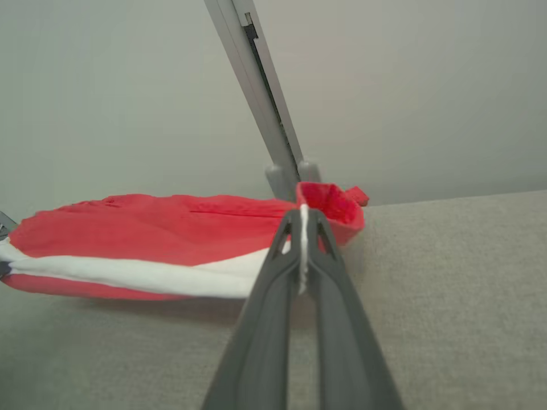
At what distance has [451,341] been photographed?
6.39 inches

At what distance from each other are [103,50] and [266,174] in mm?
335

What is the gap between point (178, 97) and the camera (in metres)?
0.50

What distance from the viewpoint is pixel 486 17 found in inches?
12.17

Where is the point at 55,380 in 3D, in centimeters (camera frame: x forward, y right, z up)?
(23.7, -17.5, -14.1)

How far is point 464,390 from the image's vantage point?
141 mm

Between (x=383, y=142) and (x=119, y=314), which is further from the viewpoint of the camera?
(x=383, y=142)

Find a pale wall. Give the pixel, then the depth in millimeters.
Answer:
(457, 85), 370 millimeters

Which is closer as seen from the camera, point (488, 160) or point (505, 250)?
point (505, 250)

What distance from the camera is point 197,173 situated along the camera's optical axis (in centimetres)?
61.3

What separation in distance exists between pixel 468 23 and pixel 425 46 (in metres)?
0.06

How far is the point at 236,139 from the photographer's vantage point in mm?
533

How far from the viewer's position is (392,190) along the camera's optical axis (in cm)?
52.2

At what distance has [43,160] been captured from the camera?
69.6 centimetres

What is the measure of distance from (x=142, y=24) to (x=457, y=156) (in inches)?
21.37

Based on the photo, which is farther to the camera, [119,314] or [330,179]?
[330,179]

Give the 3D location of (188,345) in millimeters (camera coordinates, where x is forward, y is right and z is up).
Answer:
(222, -64, -107)

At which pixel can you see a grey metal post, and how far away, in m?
(263, 102), 0.472 m

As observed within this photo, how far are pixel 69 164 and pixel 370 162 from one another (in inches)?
26.18
